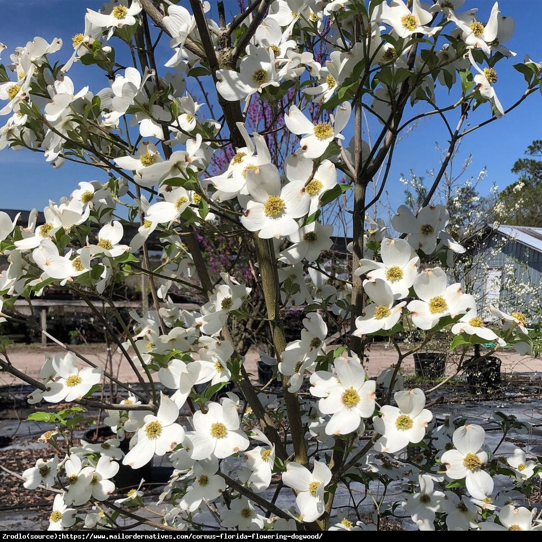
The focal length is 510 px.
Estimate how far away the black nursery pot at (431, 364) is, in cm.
480.5
